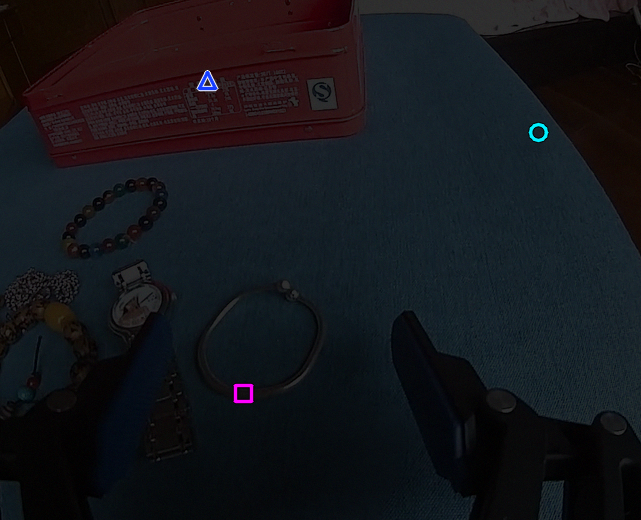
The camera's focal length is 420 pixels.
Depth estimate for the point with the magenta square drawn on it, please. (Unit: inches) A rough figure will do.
5 inches

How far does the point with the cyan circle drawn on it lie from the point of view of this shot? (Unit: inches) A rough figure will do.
9 inches

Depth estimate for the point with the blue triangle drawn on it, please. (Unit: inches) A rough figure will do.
9 inches

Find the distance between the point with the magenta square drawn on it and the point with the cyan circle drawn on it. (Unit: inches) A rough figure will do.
9 inches

